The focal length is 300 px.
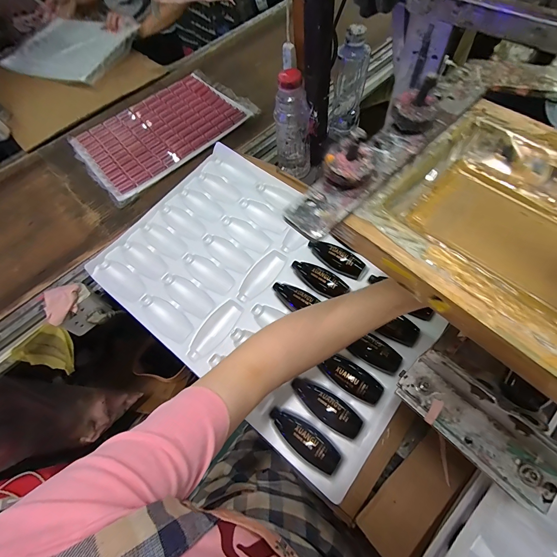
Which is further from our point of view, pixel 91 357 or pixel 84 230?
pixel 91 357

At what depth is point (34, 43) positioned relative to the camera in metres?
1.071

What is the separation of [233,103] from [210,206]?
16.32 inches

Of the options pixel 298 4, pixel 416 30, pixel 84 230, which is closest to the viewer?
pixel 416 30

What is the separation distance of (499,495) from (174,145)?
87.0 cm

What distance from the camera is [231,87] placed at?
36.15 inches

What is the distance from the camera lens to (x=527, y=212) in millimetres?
213

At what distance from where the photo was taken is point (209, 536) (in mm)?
214

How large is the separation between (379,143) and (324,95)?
39.5 centimetres

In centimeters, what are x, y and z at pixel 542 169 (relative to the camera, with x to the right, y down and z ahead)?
(18.4, -7.6, 21.3)

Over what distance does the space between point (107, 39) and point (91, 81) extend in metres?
0.220

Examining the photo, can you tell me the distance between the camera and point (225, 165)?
25.08 inches

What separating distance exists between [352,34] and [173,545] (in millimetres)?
642

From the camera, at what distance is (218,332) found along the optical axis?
490mm

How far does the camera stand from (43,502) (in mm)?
172

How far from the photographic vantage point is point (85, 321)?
2.130 feet

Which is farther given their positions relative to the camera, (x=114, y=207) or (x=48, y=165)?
(x=48, y=165)

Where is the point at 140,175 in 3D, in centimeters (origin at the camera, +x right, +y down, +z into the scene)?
(-33.7, -25.2, 74.3)

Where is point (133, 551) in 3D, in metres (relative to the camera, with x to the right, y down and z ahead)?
(-0.081, 0.152, 0.170)

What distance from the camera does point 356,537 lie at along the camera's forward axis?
1.511 ft

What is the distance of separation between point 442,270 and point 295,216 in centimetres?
9.3

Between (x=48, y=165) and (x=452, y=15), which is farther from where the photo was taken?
(x=48, y=165)

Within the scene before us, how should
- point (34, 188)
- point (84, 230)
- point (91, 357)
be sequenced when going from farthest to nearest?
point (91, 357)
point (34, 188)
point (84, 230)
